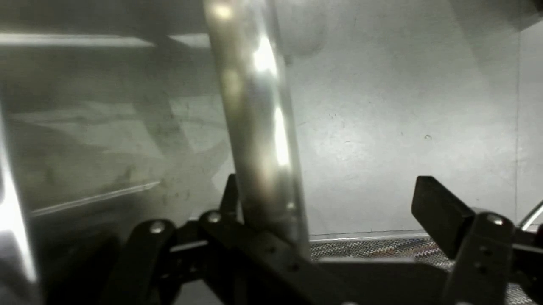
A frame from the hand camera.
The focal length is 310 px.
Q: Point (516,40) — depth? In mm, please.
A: 781 mm
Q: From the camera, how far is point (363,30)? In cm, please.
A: 80.9 cm
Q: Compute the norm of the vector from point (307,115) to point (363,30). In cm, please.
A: 25.9 cm
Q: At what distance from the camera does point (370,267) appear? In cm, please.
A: 9.6 cm
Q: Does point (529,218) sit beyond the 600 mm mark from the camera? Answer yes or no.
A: yes
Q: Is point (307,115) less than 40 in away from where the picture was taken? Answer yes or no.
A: yes
